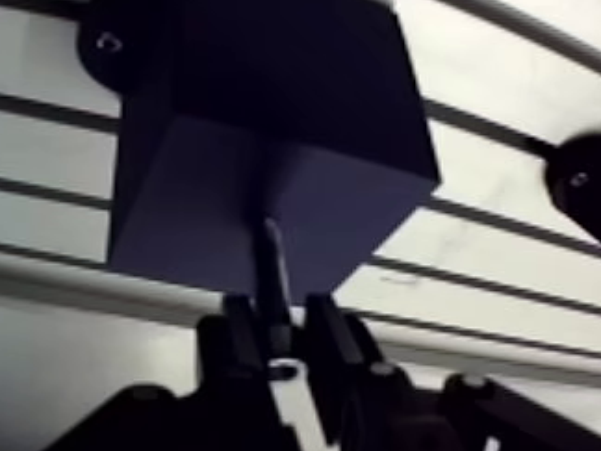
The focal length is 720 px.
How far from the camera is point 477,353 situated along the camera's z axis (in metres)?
0.453

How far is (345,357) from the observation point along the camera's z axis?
14.9 centimetres

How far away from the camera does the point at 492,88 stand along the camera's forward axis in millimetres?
261

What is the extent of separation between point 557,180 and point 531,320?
0.486 feet

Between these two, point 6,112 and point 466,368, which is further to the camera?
point 466,368

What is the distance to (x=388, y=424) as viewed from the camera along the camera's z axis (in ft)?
0.384

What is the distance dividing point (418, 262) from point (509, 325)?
105mm

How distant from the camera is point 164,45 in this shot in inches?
7.37

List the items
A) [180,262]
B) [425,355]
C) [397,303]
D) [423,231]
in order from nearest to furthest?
[180,262] → [423,231] → [397,303] → [425,355]

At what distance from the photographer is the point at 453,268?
363mm

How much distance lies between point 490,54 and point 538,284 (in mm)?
177

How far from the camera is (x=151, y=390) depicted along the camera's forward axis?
0.127 metres

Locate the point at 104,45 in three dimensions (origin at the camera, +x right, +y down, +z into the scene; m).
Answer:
(-0.061, -0.058, 0.216)

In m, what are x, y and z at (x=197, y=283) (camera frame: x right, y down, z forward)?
(-0.032, 0.018, 0.223)

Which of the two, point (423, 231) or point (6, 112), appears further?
point (423, 231)

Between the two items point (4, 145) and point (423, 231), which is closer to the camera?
point (4, 145)

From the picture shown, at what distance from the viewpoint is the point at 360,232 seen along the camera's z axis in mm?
205

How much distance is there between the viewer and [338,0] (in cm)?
21.5

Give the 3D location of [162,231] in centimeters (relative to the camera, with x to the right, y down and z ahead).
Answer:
(-3.9, 0.2, 19.8)

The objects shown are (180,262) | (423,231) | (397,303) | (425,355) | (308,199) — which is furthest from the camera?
(425,355)

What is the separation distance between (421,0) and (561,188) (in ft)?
0.382

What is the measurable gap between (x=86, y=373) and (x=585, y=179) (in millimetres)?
306

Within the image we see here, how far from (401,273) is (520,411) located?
237 millimetres
